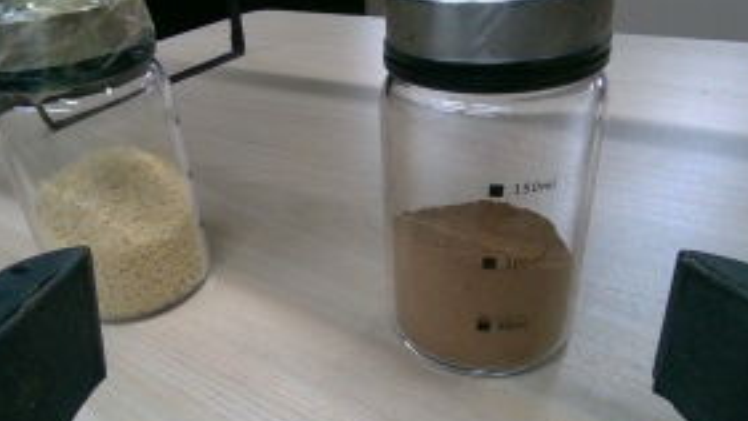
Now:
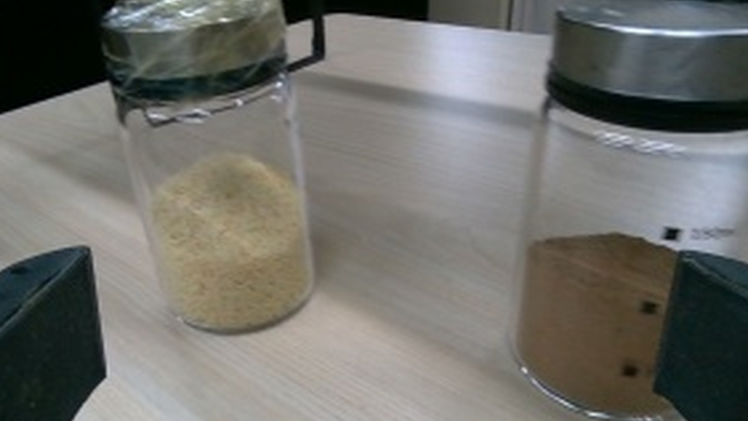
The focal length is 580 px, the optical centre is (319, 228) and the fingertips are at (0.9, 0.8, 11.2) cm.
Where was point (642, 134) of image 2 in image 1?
[471, 99]
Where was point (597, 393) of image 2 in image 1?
[460, 350]
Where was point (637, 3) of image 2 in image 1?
out of view
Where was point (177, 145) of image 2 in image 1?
[53, 138]
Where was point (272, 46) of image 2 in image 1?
[132, 34]
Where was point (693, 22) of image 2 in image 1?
out of view
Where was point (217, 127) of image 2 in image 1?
[85, 117]
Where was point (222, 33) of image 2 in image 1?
[73, 22]
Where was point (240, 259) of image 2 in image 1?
[124, 248]
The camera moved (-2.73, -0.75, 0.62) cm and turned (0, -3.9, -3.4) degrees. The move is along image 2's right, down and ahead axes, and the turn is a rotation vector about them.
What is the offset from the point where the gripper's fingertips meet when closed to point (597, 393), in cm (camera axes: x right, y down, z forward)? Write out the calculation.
Same point in image 1: (460, 350)
Lens distortion: small
Corrected for the turn = (460, 350) rotated by (0, 3.9, 3.4) degrees = (495, 362)
Parallax in x = 495 − 597 = -102 px
Pixels from centre = 495 − 319 = 176 px
Depth = (focal length × move right − pixels from centre × move ahead) ÷ parallax = (580 × (-2.73) − 176 × 0.62) ÷ (-102) = (-1583.4 − 109.12) ÷ (-102) = -1692.52 ÷ (-102) = 16.6 cm
Right of the camera = (x − centre x) × depth ÷ focal length = (597 − 319) × 16.6 ÷ 580 = 8.0 cm
Down from the camera = (y − centre y) × depth ÷ focal length = (393 − 228) × 16.6 ÷ 580 = 4.7 cm
Offset = (right, down, depth) − fingertips = (8.0, 4.7, 16.6) − (0.9, 0.8, 11.2) = (7.1, 3.9, 5.4) cm
Between the fingers? no
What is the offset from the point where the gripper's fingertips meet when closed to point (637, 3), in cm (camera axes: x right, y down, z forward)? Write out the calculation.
Same point in image 1: out of view, so can't triangulate
Depth by eye ≈ 13.7 cm
Right of the camera = (x − centre x) × depth ÷ focal length = (637 − 319) × 13.7 ÷ 580 = 7.5 cm
Down from the camera = (y − centre y) × depth ÷ focal length = (3 − 228) × 13.7 ÷ 580 = -5.3 cm
Offset = (right, down, depth) − fingertips = (7.5, -5.3, 13.7) − (0.9, 0.8, 11.2) = (6.6, -6.1, 2.5) cm
Between the fingers? no
